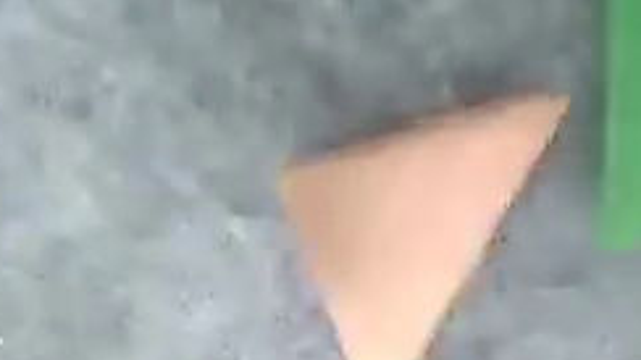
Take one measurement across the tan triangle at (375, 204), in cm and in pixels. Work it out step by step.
Actual size ≈ 2.5 cm
Endpoints: (300, 161), (480, 265)
Apparent size = √((480 − 300)² + (265 − 161)²) = 208 px
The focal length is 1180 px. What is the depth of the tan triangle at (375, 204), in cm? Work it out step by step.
Distance = focal length × actual size / apparent size = 1180 × 2.5 / 208 = 14.2 cm
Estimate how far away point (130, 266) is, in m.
0.151
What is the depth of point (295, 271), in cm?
14.9
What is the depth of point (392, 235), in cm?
14.4
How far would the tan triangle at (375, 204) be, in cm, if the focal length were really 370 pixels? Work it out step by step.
Distance = focal length × actual size / apparent size = 370 × 2.5 / 208 = 4.4 cm
